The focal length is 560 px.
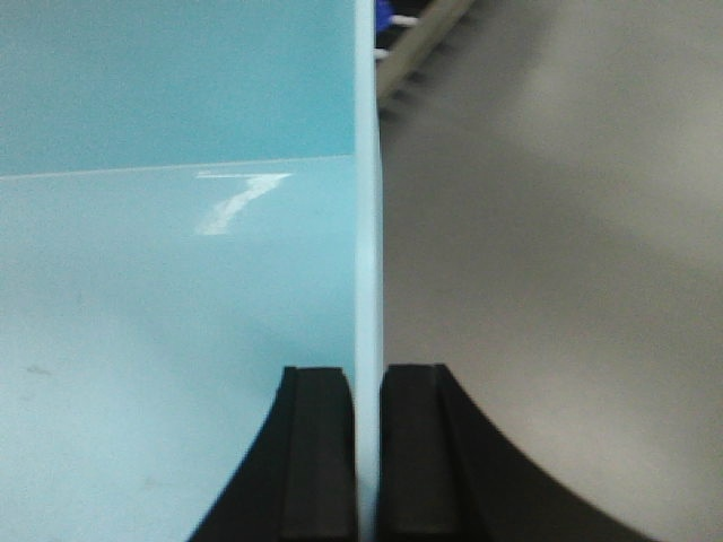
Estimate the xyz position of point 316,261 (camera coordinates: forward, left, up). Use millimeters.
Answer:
(213, 17, -3)

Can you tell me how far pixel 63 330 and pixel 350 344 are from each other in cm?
10.4

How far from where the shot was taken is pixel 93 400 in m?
0.193

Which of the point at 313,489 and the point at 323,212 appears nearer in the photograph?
the point at 313,489

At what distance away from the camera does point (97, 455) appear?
0.184m

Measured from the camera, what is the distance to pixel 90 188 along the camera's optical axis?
0.742 ft

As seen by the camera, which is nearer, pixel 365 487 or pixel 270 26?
pixel 365 487

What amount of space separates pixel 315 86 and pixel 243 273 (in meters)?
0.074

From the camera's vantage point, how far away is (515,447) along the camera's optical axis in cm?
8.7

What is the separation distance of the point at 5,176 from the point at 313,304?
0.454ft

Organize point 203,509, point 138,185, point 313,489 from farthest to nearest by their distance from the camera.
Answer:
point 138,185 > point 203,509 > point 313,489

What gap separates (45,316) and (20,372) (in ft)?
0.068

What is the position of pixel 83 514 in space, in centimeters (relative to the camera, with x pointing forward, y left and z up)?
(17.7, 8.7, -8.2)

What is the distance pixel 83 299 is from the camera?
0.208 metres

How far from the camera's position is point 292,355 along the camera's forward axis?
0.650 ft

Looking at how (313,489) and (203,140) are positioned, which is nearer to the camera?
(313,489)

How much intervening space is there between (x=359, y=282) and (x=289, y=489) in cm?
4.9

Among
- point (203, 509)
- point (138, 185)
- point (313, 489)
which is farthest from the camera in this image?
point (138, 185)

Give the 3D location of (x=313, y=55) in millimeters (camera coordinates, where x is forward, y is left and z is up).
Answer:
(193, 16, 69)

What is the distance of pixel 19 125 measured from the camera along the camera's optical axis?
21.0 centimetres

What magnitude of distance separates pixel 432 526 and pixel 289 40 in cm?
16.4

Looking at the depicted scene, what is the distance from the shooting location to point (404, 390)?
0.334 ft

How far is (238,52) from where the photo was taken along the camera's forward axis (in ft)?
0.638
